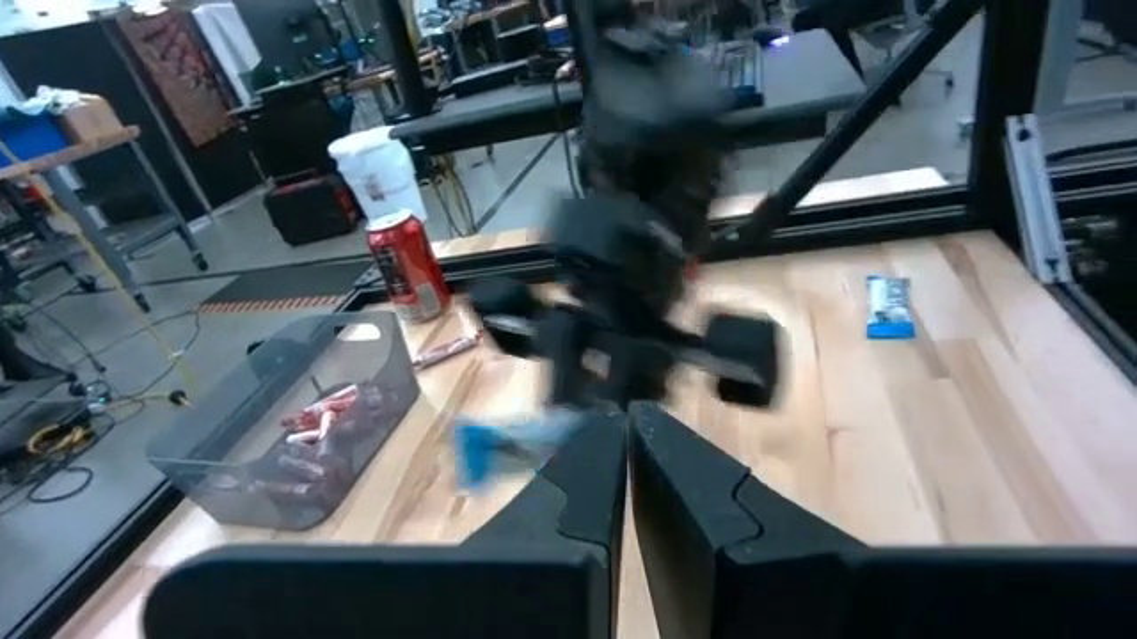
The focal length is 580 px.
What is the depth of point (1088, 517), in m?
0.300
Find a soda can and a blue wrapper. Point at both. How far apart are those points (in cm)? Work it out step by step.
Soda can: at (409, 267), depth ≈ 64.9 cm
Blue wrapper: at (890, 313), depth ≈ 47.1 cm
Difference in the image plane ≈ 45.0 cm
Depth difference = 64.9 − 47.1 = 17.8 cm
Distance = √(difference in the image plane² + depth difference²) = √(45.0² + 17.8²) = 48.4 cm
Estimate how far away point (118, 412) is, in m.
2.643
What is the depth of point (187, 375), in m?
2.812
